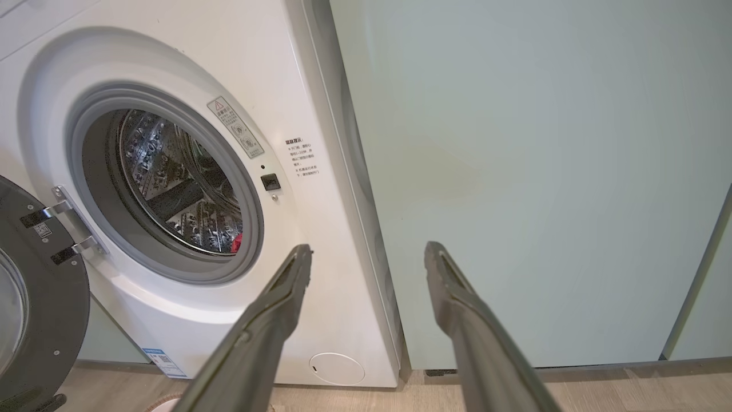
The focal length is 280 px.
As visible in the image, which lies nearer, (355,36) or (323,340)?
(355,36)

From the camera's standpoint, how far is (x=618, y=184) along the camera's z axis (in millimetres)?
310

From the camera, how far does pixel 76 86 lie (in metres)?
0.351

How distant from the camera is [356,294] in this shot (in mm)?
430

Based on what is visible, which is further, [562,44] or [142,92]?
[142,92]

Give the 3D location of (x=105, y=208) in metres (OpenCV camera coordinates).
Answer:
(-0.448, 0.006, 0.464)

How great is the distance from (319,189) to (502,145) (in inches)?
8.62

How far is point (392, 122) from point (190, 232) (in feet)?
1.787

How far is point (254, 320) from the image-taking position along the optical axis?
2.79 inches

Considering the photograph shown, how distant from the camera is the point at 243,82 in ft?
0.997

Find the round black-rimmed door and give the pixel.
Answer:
(40, 320)

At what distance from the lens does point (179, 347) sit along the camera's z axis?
589 mm

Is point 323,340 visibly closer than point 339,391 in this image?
Yes

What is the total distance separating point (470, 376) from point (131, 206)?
646 mm

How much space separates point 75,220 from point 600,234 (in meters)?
0.807

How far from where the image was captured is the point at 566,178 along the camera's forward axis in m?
0.315

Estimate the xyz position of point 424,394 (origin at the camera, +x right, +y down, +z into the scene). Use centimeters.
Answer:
(11.5, 37.7, 54.7)

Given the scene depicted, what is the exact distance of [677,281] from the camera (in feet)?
1.176
